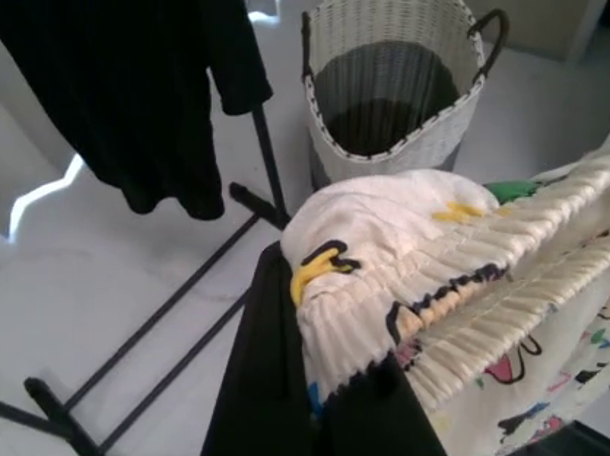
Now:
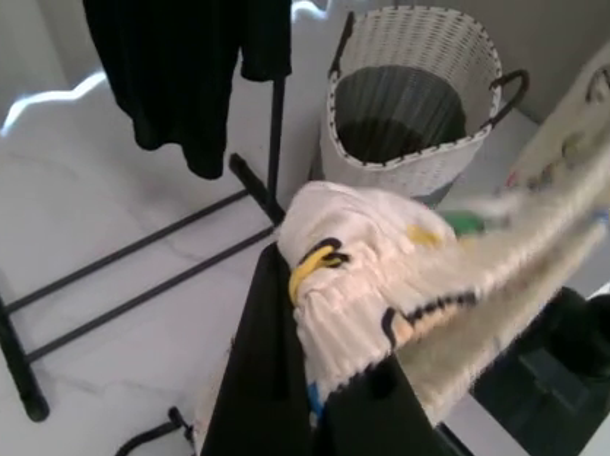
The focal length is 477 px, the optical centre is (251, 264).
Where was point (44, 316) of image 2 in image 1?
[104, 402]
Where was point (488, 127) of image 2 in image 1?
[481, 78]
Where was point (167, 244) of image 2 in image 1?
[196, 293]
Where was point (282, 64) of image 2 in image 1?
[260, 89]
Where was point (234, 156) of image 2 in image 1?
[232, 186]
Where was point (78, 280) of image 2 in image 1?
[124, 357]
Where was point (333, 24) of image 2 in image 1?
[289, 24]
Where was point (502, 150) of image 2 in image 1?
[494, 90]
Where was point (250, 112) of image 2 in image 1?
[234, 138]
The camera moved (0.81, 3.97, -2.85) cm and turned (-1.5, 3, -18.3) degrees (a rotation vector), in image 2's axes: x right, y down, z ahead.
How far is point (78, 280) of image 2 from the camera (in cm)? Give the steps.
Match in image 1: (124, 357)
Lens distortion: small
With the camera's turn undone = (124, 357) rotated by (1.5, -3, 18.3) degrees = (76, 297)
Parallax in y = 297 - 280 = 17 px
Pixels from centre = 297 - 264 = 33 px
Depth = (focal length * move down - pixels from centre * move ahead) / parallax = (477 * 3.97 - 33 * (-2.85)) / 17 = (1893.69 - (-94.05)) / 17 = 1987.74 / 17 = 116.9 cm
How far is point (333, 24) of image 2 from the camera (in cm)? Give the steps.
Match in image 1: (289, 24)
Lens distortion: small
With the camera's turn undone = (289, 24) rotated by (1.5, -3, 18.3) degrees = (340, 30)
Parallax in x = 340 - 333 = 7 px, too small to triangulate
Depth by eye: about 172.9 cm
